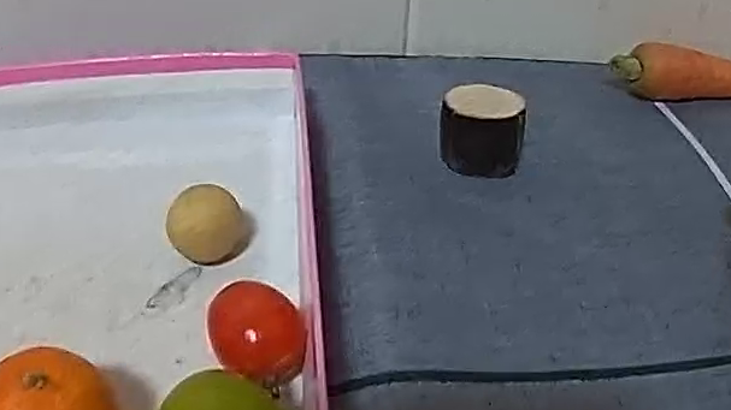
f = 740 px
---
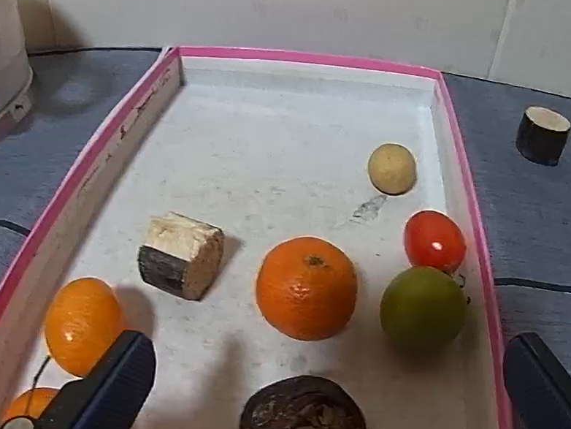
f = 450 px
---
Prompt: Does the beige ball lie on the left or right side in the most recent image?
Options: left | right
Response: right

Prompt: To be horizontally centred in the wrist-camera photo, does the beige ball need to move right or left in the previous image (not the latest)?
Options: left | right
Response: right

